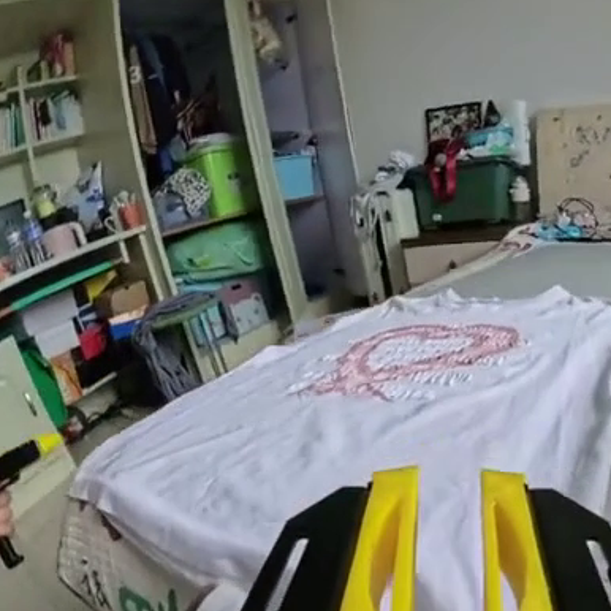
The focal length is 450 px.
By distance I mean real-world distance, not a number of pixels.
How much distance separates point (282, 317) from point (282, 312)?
0.032m

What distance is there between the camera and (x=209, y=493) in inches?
16.04

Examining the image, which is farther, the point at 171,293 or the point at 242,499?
the point at 171,293

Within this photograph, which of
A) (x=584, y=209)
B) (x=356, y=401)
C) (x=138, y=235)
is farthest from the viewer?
(x=138, y=235)

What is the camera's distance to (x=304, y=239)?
3.342 metres

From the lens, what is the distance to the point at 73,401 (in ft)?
7.652

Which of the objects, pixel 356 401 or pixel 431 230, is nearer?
pixel 356 401

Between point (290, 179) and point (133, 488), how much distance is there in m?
2.859

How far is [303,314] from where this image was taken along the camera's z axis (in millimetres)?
2982

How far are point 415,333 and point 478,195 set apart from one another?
5.811ft

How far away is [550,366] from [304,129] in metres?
3.070

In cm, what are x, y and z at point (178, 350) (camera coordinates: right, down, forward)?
(-64.1, 19.3, 231.7)

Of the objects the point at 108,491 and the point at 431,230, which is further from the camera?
the point at 431,230

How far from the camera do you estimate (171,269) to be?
263.9 cm

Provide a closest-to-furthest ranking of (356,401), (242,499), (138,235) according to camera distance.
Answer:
1. (242,499)
2. (356,401)
3. (138,235)

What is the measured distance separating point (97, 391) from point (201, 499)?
2.457m

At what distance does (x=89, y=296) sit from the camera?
252.7 cm

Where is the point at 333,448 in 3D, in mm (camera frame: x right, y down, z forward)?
(24, 136, 425)

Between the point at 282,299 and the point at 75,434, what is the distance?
4.890 feet

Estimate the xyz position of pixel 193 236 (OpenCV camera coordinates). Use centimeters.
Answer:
(-63.7, -41.0, 268.9)

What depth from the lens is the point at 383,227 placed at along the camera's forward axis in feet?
8.052

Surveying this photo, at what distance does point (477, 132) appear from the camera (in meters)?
2.292

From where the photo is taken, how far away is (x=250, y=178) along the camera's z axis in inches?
112.27
